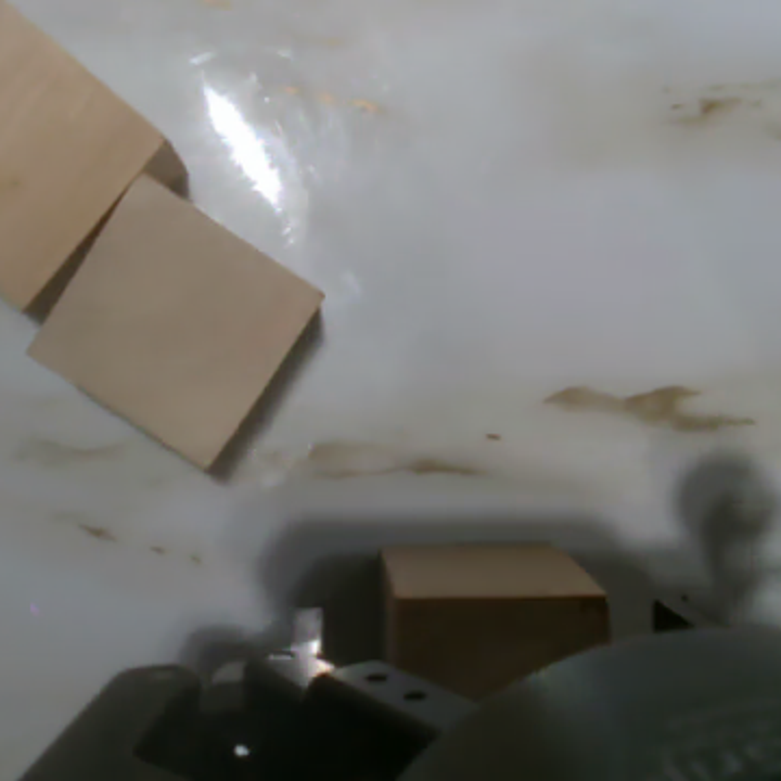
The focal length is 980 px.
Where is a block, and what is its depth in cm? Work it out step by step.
Location: (181, 315)
Opposite edges: (82, 261), (266, 385)
Size in pixels = √((266 − 82)² + (385 − 261)²) = 222 px
Physical size ≈ 4.8 cm
Depth = focal length × physical size ÷ size in pixels = 980 × 4.8 ÷ 222 = 21.2 cm
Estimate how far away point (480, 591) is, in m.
0.226
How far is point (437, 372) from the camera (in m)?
0.268
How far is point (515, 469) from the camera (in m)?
0.270
